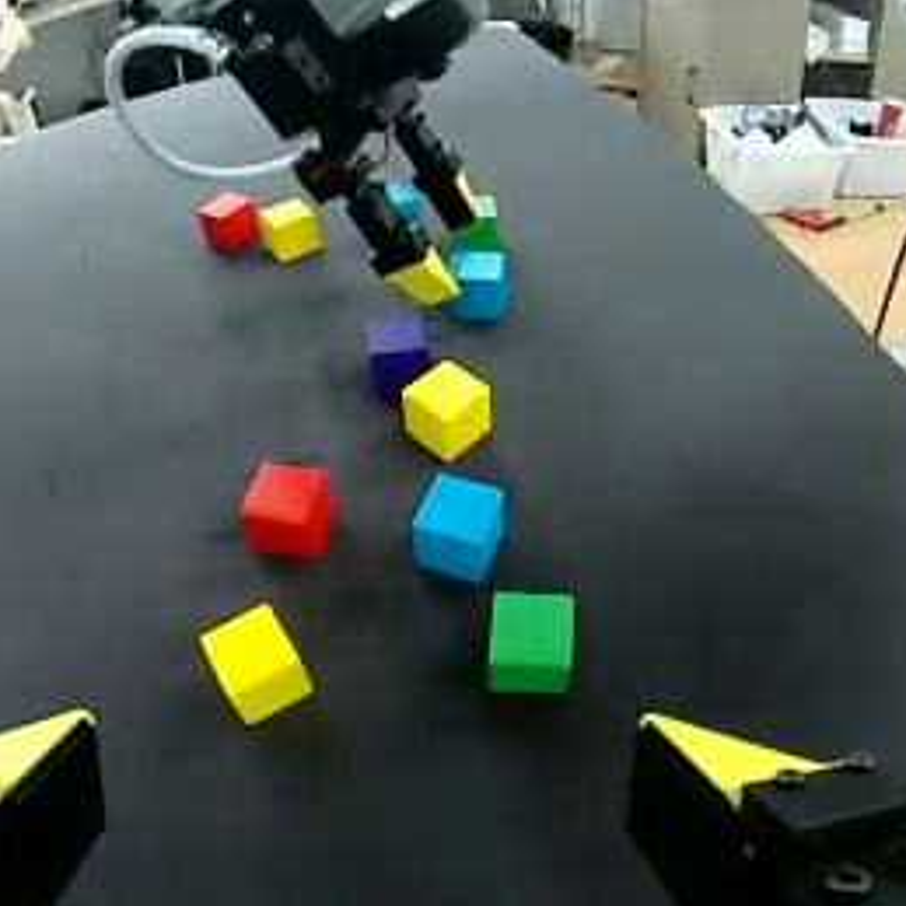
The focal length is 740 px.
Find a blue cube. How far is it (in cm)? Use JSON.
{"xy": [463, 512], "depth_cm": 30.0}
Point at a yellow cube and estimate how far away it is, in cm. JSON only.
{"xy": [264, 676], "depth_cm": 26.2}
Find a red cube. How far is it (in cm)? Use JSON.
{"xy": [295, 501], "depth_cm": 31.7}
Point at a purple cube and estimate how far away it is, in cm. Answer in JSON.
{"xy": [393, 337], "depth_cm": 38.0}
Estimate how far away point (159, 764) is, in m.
0.27
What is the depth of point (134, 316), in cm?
48.2
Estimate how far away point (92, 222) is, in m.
0.60
